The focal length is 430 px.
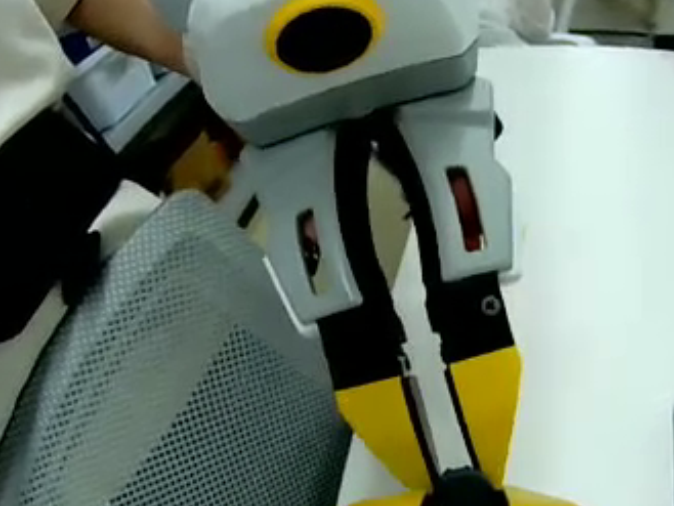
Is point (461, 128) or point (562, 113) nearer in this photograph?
point (461, 128)

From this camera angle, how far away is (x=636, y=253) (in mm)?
244

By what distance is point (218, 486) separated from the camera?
0.21 m

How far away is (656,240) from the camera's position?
0.24 metres

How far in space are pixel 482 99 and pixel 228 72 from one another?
7.5 cm

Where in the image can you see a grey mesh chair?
(166, 445)

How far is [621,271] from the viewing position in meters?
0.24

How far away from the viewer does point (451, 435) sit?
21.5 centimetres

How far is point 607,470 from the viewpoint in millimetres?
167

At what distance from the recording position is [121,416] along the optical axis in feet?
0.63

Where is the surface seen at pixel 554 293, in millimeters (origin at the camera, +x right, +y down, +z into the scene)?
(136, 25, 249)

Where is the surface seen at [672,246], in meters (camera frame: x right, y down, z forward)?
(0.228, -0.008, 0.234)

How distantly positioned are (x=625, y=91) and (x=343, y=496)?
1.547 ft

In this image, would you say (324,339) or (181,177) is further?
(181,177)

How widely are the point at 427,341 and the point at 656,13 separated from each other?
2954 mm

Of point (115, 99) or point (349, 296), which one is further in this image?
point (115, 99)

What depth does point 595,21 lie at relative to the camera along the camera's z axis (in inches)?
87.94

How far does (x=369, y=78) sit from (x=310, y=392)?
20.1cm

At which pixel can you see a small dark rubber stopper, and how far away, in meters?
(466, 492), 0.105 meters
